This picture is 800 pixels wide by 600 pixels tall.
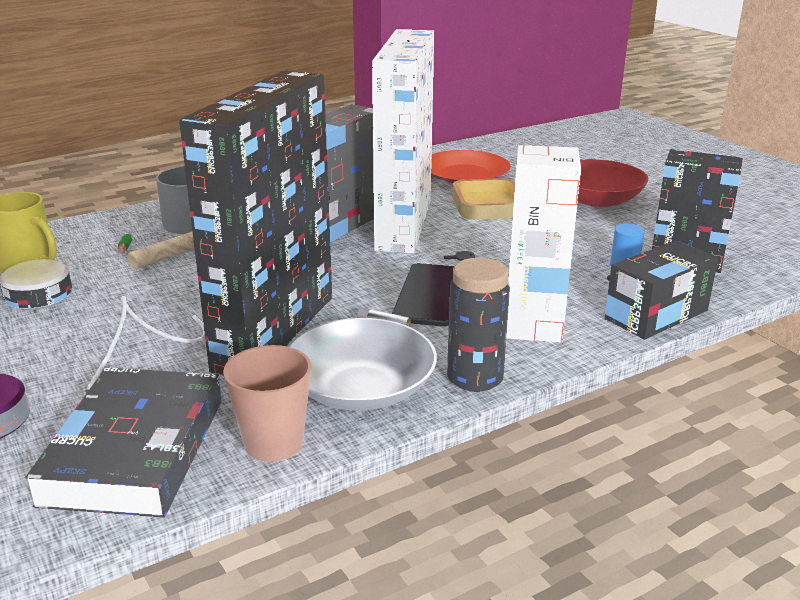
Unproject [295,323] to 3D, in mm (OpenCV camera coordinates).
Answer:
(-126, 28, 1056)

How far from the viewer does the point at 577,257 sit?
4.135 feet

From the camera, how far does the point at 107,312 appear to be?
111.3 centimetres

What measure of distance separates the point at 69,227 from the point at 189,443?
643 mm

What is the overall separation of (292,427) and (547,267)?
358 millimetres

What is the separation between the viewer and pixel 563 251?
0.994m

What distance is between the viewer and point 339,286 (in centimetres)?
117.8

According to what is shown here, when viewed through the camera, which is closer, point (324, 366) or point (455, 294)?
point (455, 294)

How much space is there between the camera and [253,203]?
909 mm

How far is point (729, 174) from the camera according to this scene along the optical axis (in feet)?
3.781

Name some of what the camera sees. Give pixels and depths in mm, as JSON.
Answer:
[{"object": "box", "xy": [402, 138], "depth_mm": 1189}]

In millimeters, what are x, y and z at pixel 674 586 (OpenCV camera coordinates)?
(504, 526, 1602)

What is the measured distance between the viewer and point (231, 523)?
31.51 inches

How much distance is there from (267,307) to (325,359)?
88 millimetres

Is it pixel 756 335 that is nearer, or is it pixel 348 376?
pixel 348 376

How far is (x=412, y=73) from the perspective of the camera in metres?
1.145

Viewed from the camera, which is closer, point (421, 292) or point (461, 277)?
point (461, 277)

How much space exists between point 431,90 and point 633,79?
3.814m
